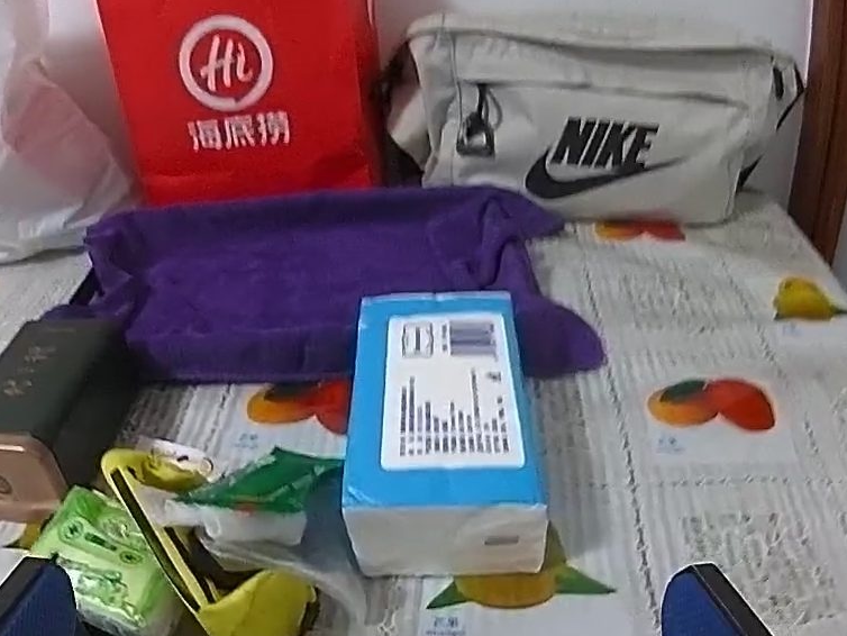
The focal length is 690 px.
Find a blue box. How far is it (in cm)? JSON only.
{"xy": [445, 492], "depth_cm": 29.2}
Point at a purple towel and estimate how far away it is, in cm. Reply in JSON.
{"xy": [233, 289], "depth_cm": 53.7}
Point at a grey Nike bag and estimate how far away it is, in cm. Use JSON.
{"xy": [594, 117], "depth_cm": 53.2}
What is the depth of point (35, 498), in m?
0.350
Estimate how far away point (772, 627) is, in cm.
26.7
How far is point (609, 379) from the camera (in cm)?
42.4
